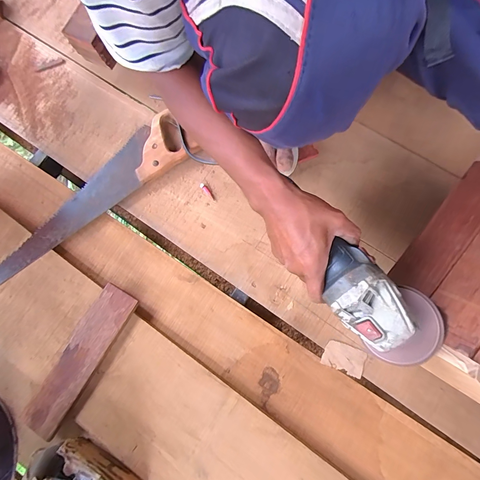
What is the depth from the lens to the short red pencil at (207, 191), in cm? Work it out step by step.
Opposite edges: (201, 182), (214, 201)
Physical size across the line of sight ≈ 4.3 cm
Apparent size = √((214 − 201)² + (201 − 182)²) = 23 px
Focal length ≈ 290 px
Depth = focal length × physical size ÷ apparent size = 290 × 4.3 ÷ 23 = 54.2 cm
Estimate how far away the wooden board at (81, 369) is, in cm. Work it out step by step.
Opposite edges: (122, 290), (32, 431)
Physical size across the line of sight ≈ 28.0 cm
Apparent size = √((122 − 32)² + (431 − 290)²) = 167 px
Depth = focal length × physical size ÷ apparent size = 290 × 28.0 ÷ 167 = 48.6 cm
